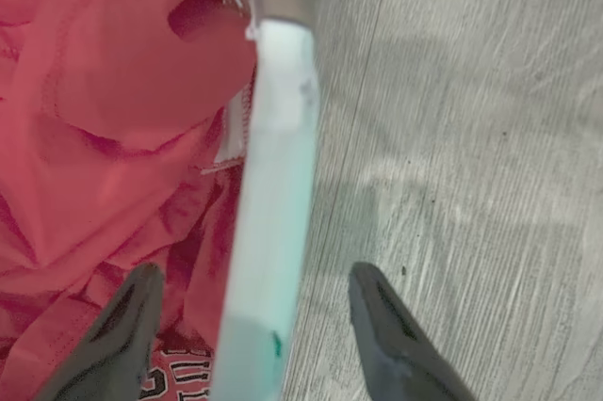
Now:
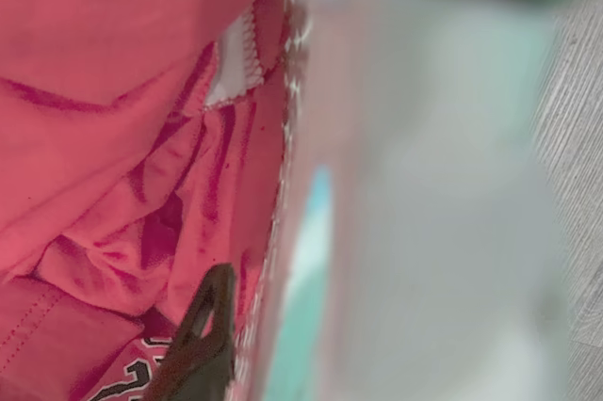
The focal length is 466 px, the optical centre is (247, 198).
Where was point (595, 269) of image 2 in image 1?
out of view
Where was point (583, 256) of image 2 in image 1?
out of view
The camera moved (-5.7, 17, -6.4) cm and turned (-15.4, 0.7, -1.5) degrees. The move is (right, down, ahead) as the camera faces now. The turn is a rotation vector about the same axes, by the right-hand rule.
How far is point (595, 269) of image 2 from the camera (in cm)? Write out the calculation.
In image 1: out of view, so can't triangulate
Depth by eye ≈ 35.4 cm
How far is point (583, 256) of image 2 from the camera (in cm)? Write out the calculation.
In image 1: out of view, so can't triangulate
Depth by eye ≈ 35.2 cm
